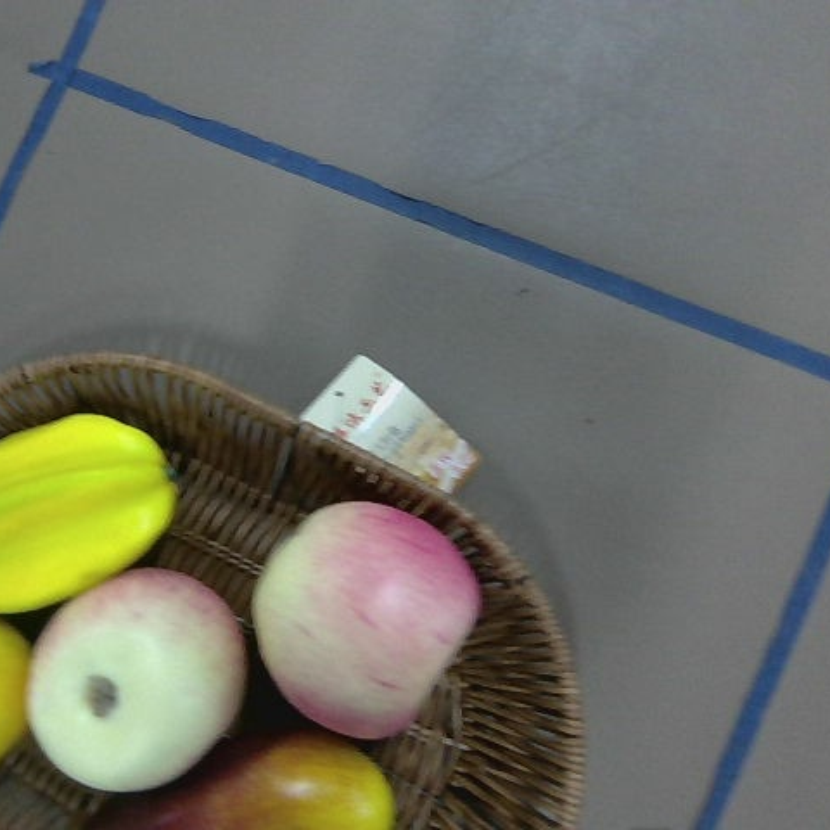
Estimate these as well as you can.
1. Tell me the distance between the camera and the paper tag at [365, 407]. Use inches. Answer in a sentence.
The depth is 13.9in.
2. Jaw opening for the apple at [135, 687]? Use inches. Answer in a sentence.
My estimate is 3.2in.
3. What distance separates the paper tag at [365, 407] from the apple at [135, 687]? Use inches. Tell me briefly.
Straight line: 5.9in.
